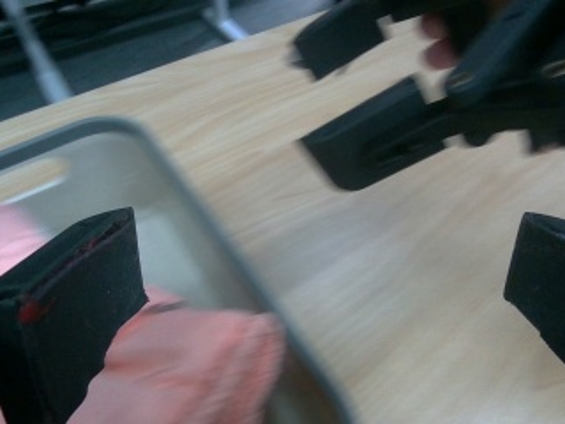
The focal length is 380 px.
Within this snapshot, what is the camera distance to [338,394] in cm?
16.4

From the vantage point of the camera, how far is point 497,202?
34.0 centimetres

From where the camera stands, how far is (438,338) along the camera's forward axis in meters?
0.262

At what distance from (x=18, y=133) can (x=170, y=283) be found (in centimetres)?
24.5

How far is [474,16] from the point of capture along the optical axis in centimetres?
14.8

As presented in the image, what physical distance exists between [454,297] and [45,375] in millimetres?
279

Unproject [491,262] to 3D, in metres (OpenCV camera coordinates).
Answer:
(0.167, 0.040, 0.301)

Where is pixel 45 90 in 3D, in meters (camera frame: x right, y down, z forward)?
(-0.850, -0.433, 1.375)

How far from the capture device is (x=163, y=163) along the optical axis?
0.238m

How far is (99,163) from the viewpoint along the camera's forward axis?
28.0 centimetres

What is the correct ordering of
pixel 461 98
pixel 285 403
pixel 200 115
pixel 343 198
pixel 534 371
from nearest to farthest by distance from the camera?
pixel 461 98 < pixel 285 403 < pixel 534 371 < pixel 343 198 < pixel 200 115

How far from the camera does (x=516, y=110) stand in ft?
0.302

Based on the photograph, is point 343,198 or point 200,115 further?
point 200,115

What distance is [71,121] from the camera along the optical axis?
0.397m

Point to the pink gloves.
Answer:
(186, 363)

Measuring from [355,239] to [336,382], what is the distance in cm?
11.4

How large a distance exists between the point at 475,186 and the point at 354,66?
220 millimetres

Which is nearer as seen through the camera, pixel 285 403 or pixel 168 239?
pixel 285 403
